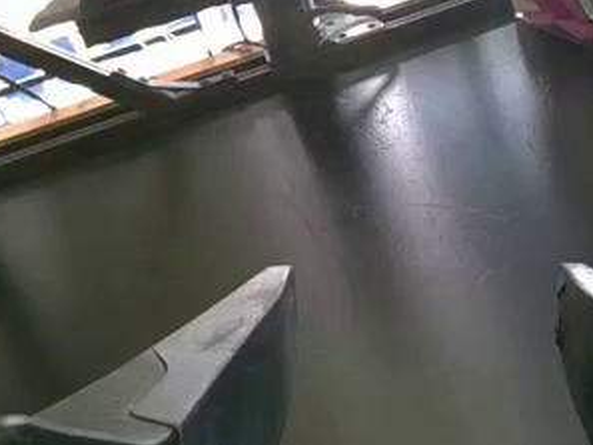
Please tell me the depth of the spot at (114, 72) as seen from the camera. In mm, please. 592
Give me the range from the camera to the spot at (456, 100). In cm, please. 47.1
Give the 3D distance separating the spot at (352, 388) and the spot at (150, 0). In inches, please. 30.2
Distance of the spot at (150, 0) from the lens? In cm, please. 90.9
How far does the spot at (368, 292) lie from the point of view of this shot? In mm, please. 327
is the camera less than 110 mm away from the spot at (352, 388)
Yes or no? No.
